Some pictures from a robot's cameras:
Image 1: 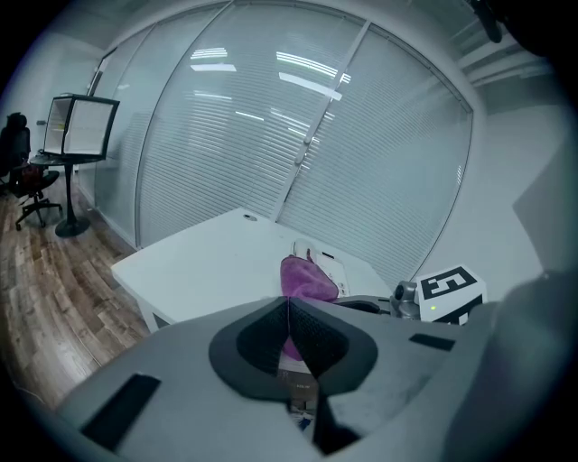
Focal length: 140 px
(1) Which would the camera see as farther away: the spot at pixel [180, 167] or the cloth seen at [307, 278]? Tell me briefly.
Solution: The spot at pixel [180, 167] is deeper.
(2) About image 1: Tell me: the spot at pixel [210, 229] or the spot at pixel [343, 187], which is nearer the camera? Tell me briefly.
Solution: Should be the spot at pixel [210, 229].
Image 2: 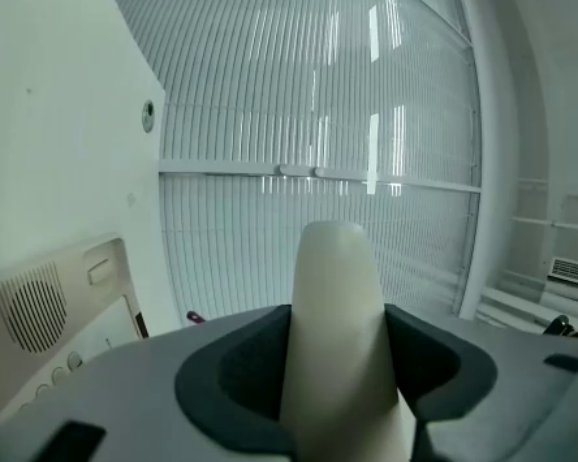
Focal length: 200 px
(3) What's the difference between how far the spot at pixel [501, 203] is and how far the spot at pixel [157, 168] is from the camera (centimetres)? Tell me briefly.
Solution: The spot at pixel [501, 203] is farther by 55.1 cm.
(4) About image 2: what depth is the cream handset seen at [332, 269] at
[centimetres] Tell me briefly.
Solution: Estimated at 9.7 cm.
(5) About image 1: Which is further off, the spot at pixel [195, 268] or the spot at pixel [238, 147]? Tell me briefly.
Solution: I'd go with the spot at pixel [238, 147].
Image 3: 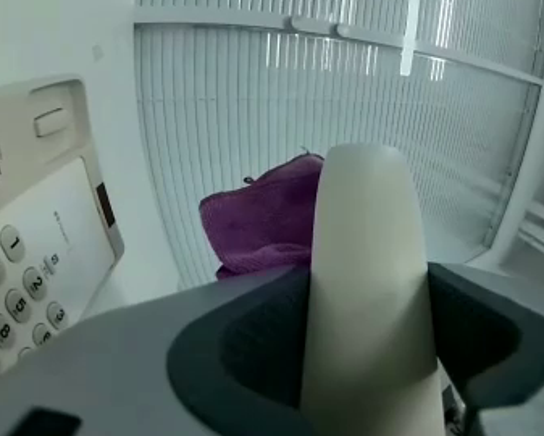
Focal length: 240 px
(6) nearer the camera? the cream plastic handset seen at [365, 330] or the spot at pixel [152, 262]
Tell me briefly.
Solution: Pretty sure it's the cream plastic handset seen at [365, 330].
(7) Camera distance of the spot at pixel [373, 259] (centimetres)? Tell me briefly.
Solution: It's 9.9 cm away.
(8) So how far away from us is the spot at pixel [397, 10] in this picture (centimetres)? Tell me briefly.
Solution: 41.4 cm from the camera.
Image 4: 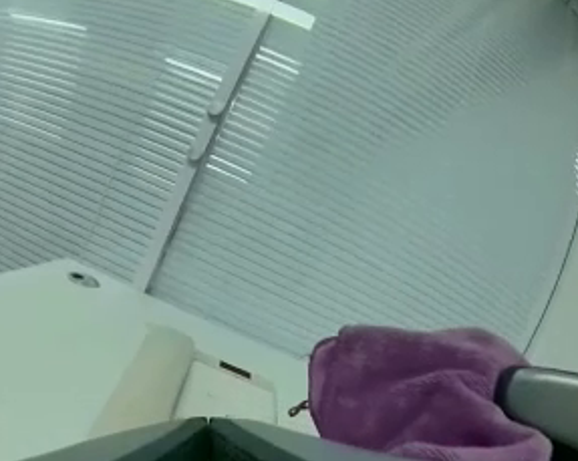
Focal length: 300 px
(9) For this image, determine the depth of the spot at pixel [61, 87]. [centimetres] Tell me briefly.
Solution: 57.7 cm.
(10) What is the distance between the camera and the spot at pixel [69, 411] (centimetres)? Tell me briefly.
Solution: Looks like 20.1 cm.
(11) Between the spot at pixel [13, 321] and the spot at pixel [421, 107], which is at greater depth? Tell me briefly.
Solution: I think the spot at pixel [421, 107].
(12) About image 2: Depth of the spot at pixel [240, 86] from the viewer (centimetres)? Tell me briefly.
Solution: Its depth is about 47.3 cm.
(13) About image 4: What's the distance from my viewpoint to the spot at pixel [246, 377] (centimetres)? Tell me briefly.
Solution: The spot at pixel [246, 377] sits about 31.5 cm away.
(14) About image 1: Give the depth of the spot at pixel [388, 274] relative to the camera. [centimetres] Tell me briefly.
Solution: It's roughly 78.8 cm from the lens.
